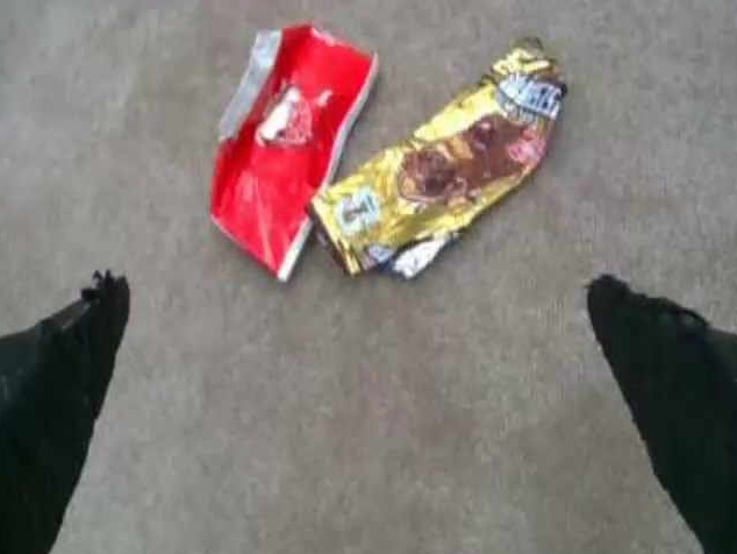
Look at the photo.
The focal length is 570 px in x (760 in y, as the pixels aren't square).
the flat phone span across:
Flat phone not visible
width (the red wrapper):
84 millimeters
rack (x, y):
Not in frame
